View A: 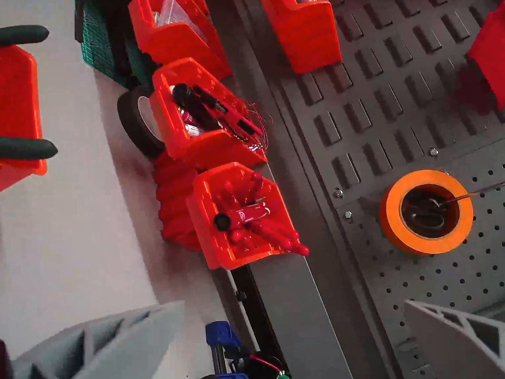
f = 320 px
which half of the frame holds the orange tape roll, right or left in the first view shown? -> right
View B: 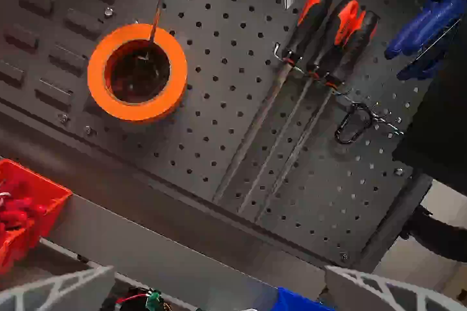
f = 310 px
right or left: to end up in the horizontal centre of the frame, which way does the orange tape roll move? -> right
